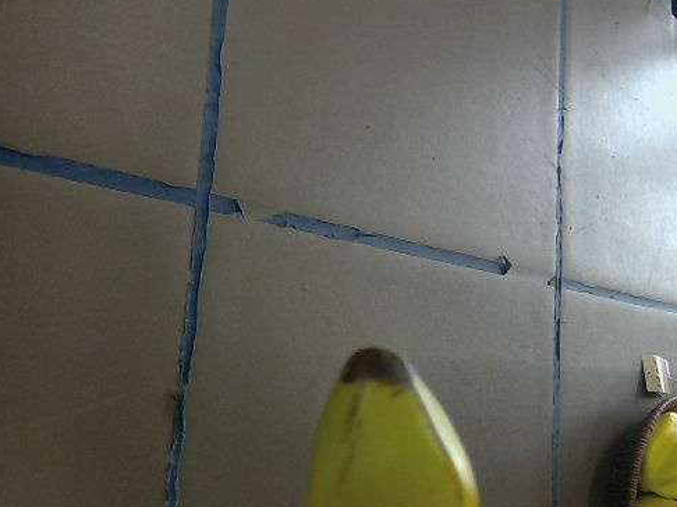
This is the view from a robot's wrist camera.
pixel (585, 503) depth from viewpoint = 63.3cm
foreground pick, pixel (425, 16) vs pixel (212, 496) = pixel (212, 496)
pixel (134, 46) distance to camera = 34.4cm
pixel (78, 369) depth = 31.3cm
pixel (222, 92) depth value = 37.9cm
